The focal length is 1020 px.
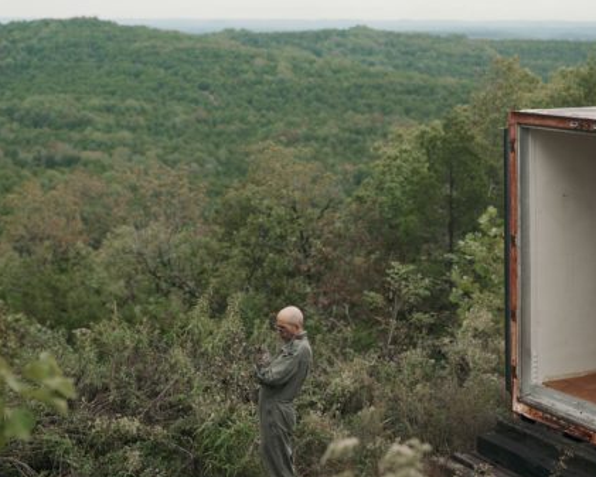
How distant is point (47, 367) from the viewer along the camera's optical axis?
10.1 ft

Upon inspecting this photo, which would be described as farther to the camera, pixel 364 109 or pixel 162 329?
pixel 364 109

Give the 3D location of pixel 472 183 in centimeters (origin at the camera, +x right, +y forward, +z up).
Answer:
(276, 1616, 88)

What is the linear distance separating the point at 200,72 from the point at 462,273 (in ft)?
150

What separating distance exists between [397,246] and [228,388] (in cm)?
740

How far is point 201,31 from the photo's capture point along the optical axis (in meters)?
77.6

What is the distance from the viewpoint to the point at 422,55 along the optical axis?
73.0 metres

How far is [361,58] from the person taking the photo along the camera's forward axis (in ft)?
233

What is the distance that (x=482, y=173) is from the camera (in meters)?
16.3

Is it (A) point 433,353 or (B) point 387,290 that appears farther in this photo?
(B) point 387,290

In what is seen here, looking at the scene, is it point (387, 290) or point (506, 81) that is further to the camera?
point (506, 81)

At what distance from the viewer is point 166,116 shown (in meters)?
50.4

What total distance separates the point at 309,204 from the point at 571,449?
32.6 feet

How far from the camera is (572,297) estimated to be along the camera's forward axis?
7679mm

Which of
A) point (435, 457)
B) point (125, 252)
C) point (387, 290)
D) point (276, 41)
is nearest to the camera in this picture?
point (435, 457)

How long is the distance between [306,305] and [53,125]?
36148mm

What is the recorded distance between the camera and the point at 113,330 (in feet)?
32.9

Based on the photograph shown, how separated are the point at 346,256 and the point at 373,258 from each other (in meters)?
0.44

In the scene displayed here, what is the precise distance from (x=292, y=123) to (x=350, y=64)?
61.6 feet

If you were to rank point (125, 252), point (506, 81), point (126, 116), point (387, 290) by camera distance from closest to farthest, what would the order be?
point (387, 290)
point (125, 252)
point (506, 81)
point (126, 116)

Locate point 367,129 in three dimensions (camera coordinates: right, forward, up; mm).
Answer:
(3055, 44825, 4809)

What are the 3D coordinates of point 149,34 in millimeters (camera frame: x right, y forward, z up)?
(-9808, 66769, 13449)

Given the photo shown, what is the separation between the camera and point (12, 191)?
118ft
